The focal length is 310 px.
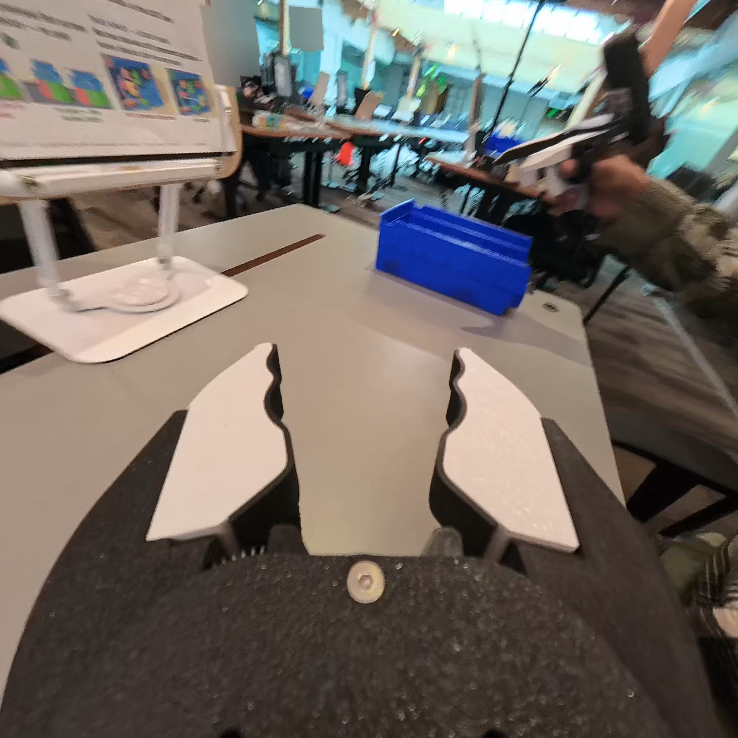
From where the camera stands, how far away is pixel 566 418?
0.399 meters

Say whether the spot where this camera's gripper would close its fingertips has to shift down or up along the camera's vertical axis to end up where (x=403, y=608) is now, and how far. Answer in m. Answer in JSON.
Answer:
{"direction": "down", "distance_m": 0.046}

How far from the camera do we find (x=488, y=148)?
2.293 metres

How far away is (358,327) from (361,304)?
7.1 centimetres

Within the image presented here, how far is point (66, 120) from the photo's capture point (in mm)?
246

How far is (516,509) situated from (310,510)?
21.6 centimetres

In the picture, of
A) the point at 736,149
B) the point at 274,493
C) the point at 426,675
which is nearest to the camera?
the point at 426,675

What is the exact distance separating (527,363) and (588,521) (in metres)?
0.460

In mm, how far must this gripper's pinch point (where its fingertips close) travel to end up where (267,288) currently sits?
394

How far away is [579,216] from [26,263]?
2.364 m

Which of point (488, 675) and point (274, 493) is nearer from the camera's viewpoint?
point (488, 675)

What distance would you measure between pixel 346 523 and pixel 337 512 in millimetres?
11

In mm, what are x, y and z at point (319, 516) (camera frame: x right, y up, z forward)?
(-39, -117, 246)

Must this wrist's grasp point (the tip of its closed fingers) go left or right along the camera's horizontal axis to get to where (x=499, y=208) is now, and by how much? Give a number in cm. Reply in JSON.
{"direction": "right", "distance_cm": 77.2}

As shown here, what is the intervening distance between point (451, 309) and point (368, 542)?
0.433m

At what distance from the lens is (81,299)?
0.368m

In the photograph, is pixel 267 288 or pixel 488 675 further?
pixel 267 288

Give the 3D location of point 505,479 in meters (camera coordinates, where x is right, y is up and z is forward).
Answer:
(0.031, -0.025, 0.071)

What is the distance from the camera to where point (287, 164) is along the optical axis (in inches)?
124.93

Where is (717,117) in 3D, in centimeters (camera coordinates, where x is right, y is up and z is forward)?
(428.0, 308.7, 379.9)

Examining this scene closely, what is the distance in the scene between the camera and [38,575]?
0.615 feet

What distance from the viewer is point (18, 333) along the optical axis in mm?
319

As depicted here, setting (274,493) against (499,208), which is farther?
(499,208)

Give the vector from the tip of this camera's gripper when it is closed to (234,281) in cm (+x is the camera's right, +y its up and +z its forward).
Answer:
(-20.9, 12.7, 34.0)

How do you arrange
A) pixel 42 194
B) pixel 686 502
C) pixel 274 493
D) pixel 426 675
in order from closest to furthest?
pixel 426 675
pixel 274 493
pixel 42 194
pixel 686 502

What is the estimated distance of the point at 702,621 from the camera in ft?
0.932

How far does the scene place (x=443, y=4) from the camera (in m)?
4.940
